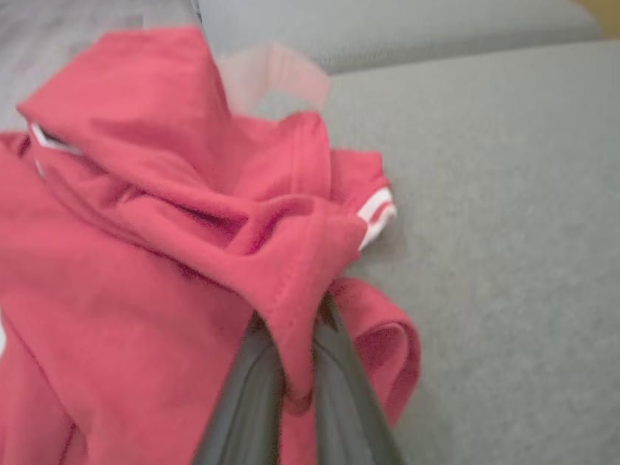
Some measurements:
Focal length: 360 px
Query: What is the depth value of the spot at pixel 1,231, in meters? Reply in plain English.
Result: The depth at the spot at pixel 1,231 is 0.119 m.
Query: What's the depth of the spot at pixel 575,142 in this frame, in meters? Reply in plain English.
Result: The depth of the spot at pixel 575,142 is 0.211 m.
Query: quick check: the spot at pixel 196,205 or the spot at pixel 218,80 closer to cam? Reply in plain English.
Result: Between the spot at pixel 196,205 and the spot at pixel 218,80, the one that comes first in depth is the spot at pixel 196,205.
Query: What's the z-distance of the spot at pixel 357,373 from the camera, in meters? Reply in plain English.
Result: The depth of the spot at pixel 357,373 is 0.068 m.
Query: How far is the spot at pixel 469,143 from me, looking through this camera, in meters? Reply in plain English.
Result: Along the camera's viewing axis, the spot at pixel 469,143 is 0.214 m out.
Query: What's the distance between the spot at pixel 1,231 and the spot at pixel 218,80, in meters? Reply in plain English.
Result: distance from the spot at pixel 1,231 to the spot at pixel 218,80 is roughly 0.105 m
Query: Next, the distance between the spot at pixel 375,3 and the spot at pixel 357,373. Use meters. Reply in plain English.
Result: The Euclidean distance from the spot at pixel 375,3 to the spot at pixel 357,373 measures 0.585 m.
